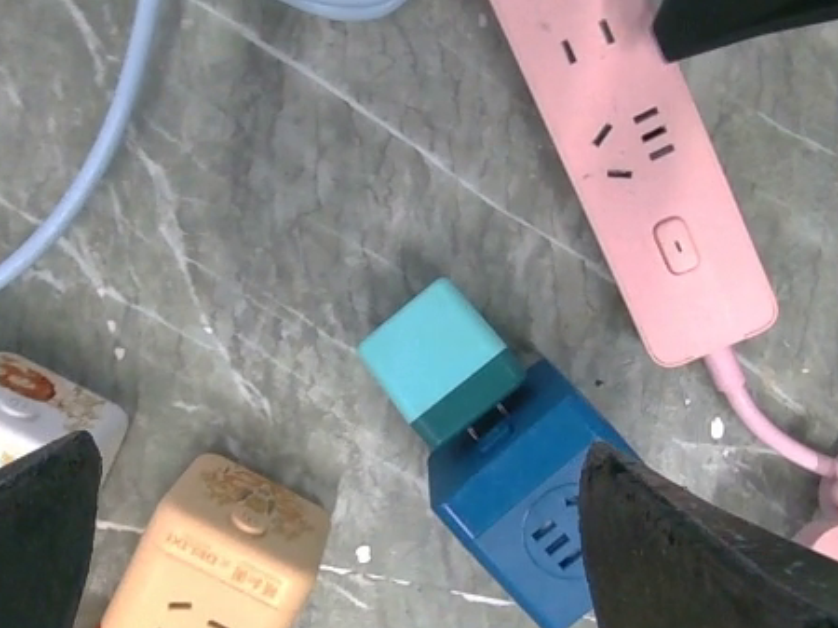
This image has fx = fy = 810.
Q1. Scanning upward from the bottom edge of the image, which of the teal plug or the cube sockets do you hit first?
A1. the cube sockets

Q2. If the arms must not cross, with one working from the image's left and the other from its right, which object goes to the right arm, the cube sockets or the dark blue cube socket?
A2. the dark blue cube socket

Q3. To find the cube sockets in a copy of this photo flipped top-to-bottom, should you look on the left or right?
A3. left

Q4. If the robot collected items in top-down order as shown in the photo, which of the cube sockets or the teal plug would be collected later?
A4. the cube sockets

